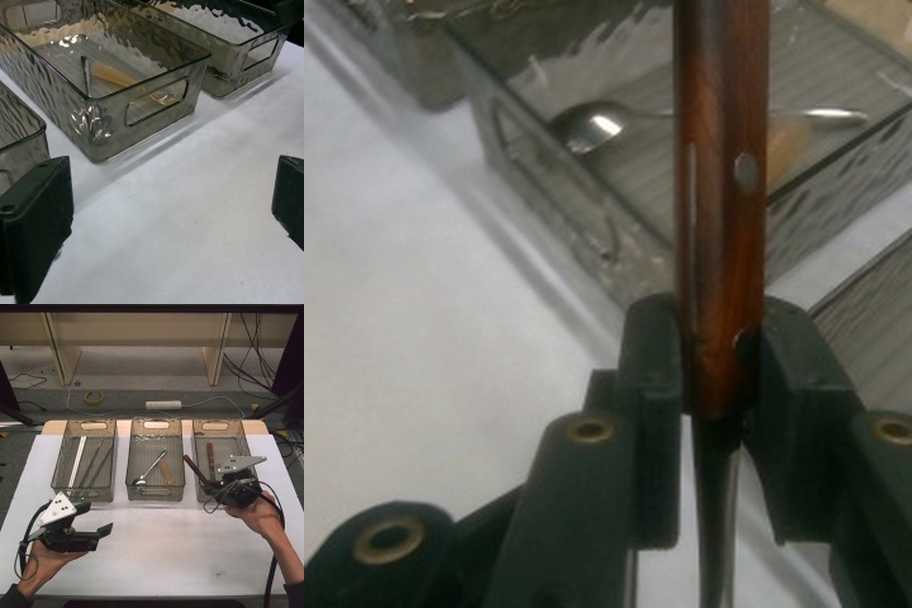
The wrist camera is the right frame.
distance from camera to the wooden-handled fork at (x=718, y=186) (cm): 8
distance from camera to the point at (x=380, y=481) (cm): 22
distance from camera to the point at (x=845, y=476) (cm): 7
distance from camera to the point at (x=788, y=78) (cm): 33
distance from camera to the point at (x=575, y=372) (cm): 24
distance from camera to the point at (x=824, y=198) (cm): 22
